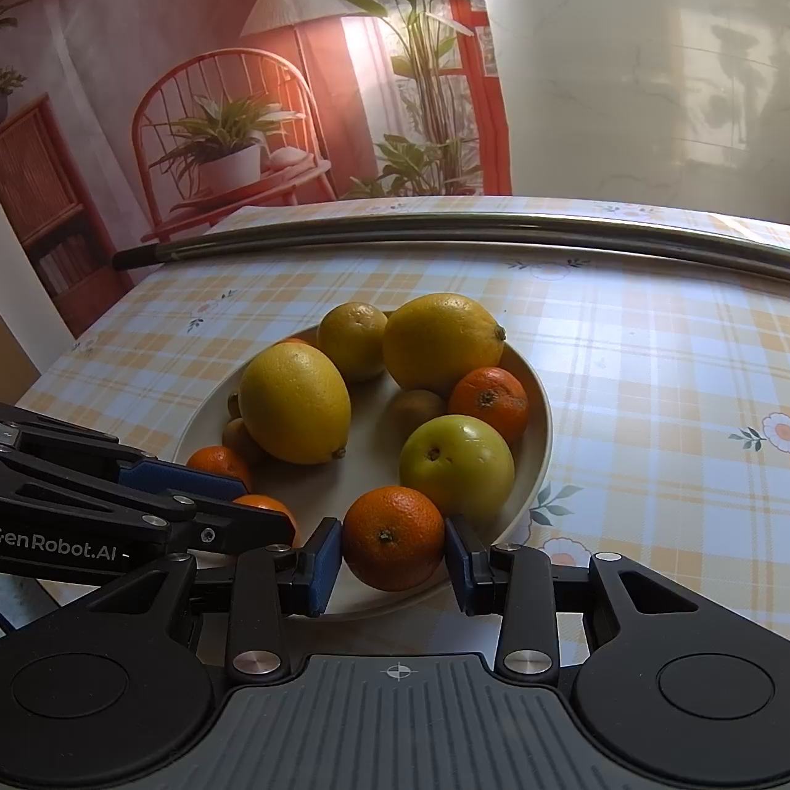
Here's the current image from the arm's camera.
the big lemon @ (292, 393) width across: 56 mm
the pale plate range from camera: 227 mm
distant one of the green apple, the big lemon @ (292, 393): The big lemon
